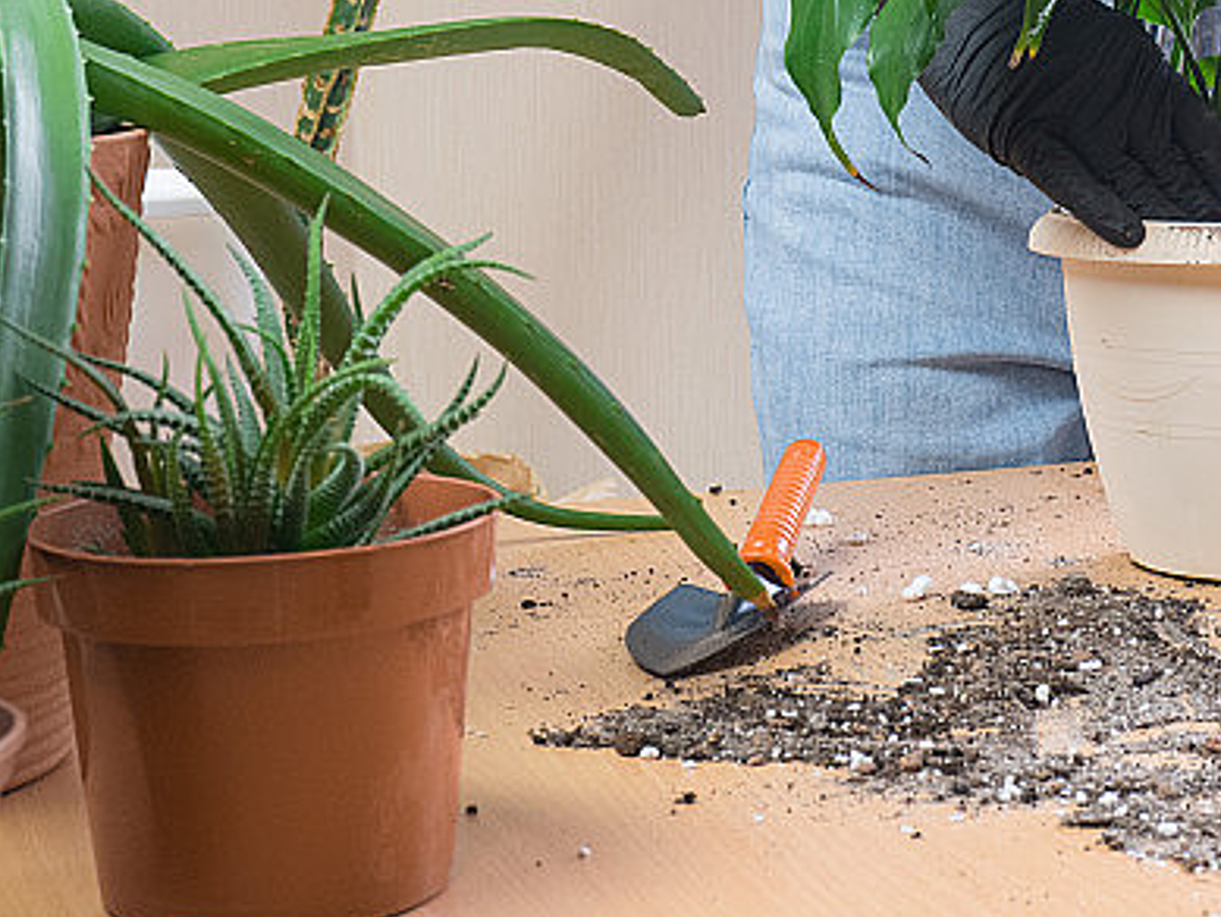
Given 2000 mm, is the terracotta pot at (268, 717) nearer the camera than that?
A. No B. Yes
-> B
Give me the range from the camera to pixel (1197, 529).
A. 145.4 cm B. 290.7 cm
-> A
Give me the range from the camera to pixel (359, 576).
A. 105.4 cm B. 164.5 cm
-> A
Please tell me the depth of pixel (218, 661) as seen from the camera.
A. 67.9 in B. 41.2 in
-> B
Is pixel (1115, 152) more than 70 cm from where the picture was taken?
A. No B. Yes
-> B
